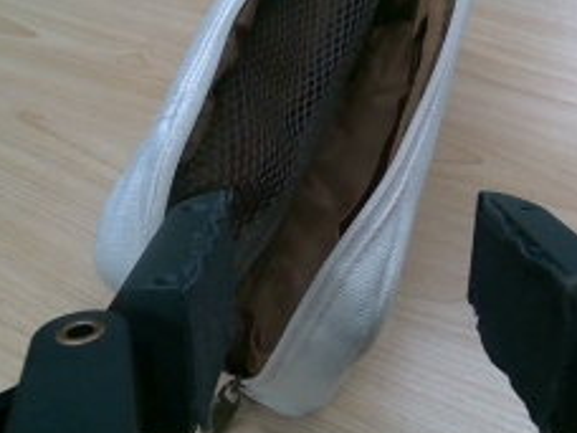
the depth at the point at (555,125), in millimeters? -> About 257 millimeters.
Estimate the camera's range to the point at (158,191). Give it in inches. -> The depth is 4.7 inches.
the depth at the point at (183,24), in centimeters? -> It's about 32.8 centimeters away.
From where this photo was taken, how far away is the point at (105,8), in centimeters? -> Roughly 34.4 centimeters.
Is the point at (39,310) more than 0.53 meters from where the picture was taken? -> No.
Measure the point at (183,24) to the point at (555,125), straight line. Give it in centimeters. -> 21.5 centimeters
